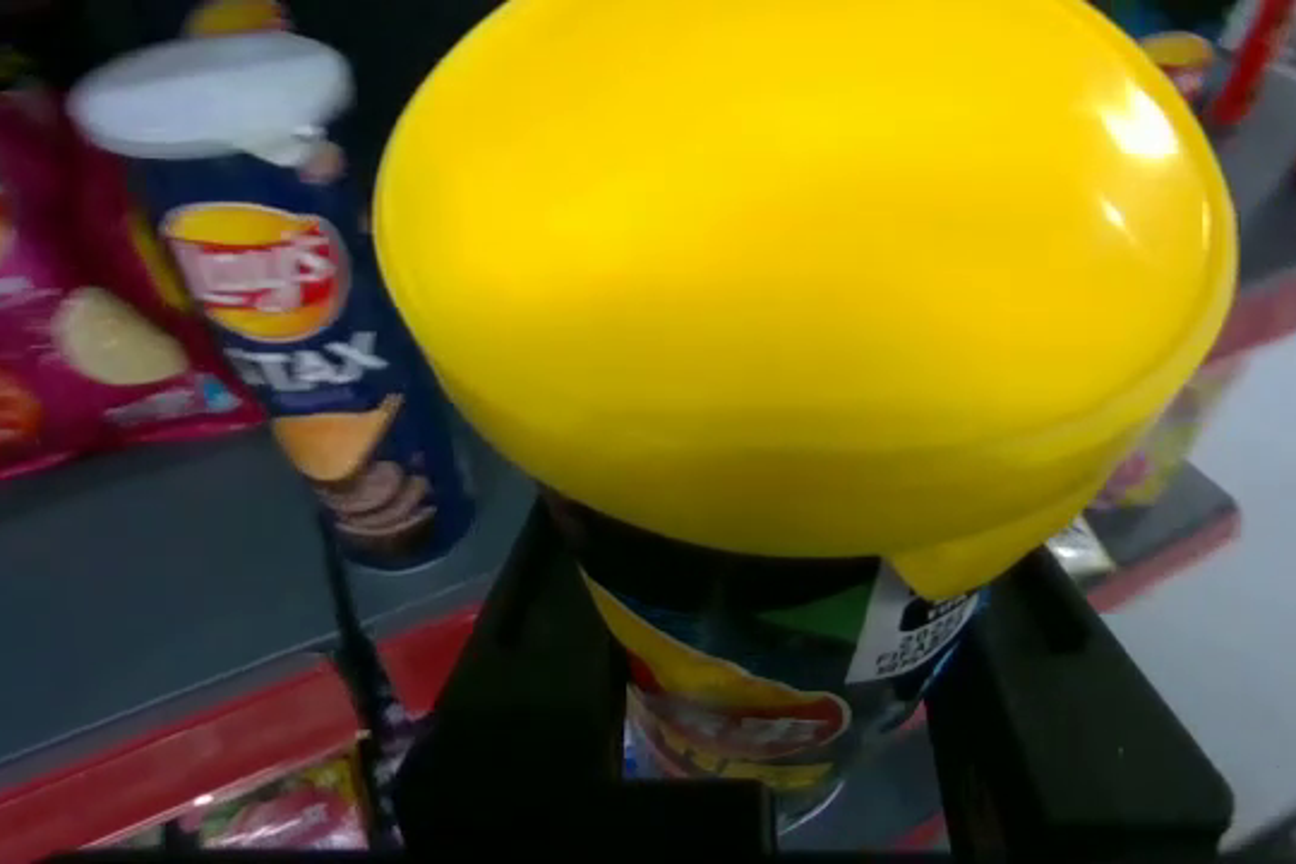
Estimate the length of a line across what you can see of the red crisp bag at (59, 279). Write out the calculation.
Physical size ≈ 16.9 cm
Endpoints: (18, 91), (96, 447)
Size in pixels = √((96 - 18)² + (447 - 91)²) = 364 px
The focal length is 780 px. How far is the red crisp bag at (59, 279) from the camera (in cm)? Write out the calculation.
Depth = focal length × physical size / size in pixels = 780 × 16.9 / 364 = 36.2 cm
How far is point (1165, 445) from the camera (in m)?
0.829
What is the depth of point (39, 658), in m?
0.310
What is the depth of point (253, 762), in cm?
29.9
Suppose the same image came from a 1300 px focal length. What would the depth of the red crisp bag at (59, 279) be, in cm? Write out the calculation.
Depth = focal length × physical size / size in pixels = 1300 × 16.9 / 364 = 60.4 cm
